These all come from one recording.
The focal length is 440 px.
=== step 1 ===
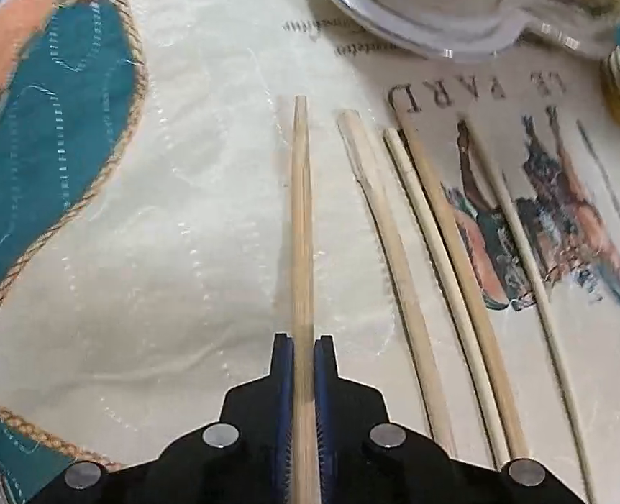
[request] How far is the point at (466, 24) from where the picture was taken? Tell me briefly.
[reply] About 0.147 m from the camera.
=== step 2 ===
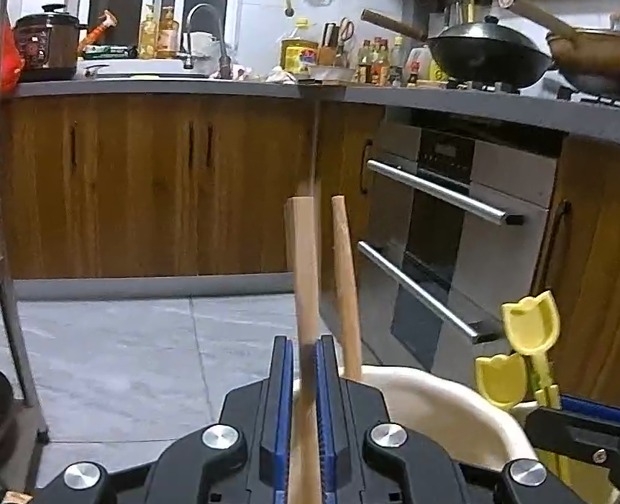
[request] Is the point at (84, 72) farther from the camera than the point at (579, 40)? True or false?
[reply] true
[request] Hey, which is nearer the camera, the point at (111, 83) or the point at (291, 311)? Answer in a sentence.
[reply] The point at (111, 83) is in front.
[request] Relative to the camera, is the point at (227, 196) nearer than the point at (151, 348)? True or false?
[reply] false
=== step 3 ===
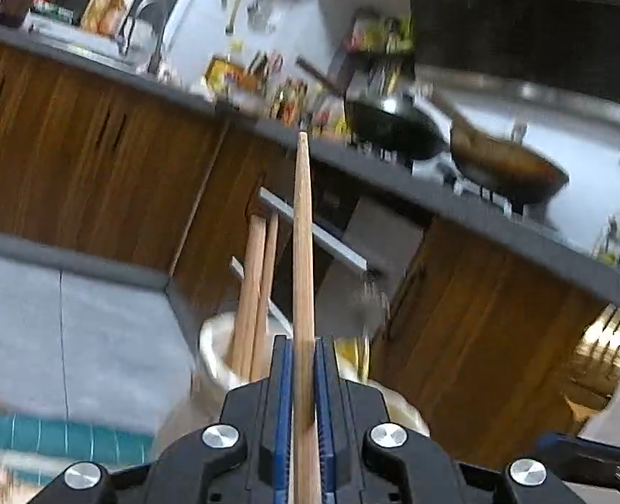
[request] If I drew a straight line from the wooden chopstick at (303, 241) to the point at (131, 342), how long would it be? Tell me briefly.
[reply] Close to 1.342 m.
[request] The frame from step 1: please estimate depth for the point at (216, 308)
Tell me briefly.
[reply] Maybe 0.129 m.
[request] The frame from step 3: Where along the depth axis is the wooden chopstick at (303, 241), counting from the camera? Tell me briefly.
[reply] About 0.153 m from the camera.
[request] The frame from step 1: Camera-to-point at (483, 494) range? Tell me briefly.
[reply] Approximately 0.068 m.
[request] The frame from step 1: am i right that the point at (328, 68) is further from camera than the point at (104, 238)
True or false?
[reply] true
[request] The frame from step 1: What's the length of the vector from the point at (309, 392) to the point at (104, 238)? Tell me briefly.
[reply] Somewhere around 0.077 m.
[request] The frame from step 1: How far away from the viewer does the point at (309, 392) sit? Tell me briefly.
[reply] Looks like 0.124 m.
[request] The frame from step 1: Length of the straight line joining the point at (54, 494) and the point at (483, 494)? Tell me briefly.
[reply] Close to 0.077 m.
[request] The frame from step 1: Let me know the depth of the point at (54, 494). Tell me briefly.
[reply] Depth: 0.059 m.
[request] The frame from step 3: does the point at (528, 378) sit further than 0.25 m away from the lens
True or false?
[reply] true
